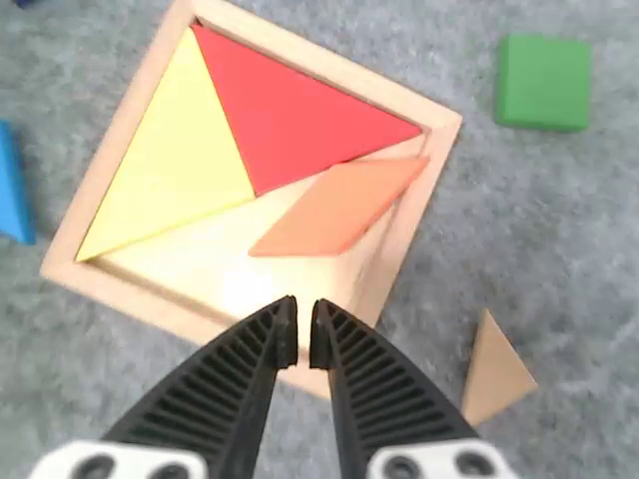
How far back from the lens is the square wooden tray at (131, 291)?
Relative to the camera, the square wooden tray at (131, 291) sits at a depth of 16.8 cm.
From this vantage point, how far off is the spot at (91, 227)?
In camera coordinates, the spot at (91, 227) has a depth of 16.8 cm.
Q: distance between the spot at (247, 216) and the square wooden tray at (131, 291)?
A straight line from the spot at (247, 216) to the square wooden tray at (131, 291) would be 5.1 cm long.
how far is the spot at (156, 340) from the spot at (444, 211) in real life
The vector from the spot at (444, 211) to the spot at (156, 340) has a length of 12.7 cm.
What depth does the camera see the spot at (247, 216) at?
Relative to the camera, the spot at (247, 216) sits at a depth of 17.8 cm.
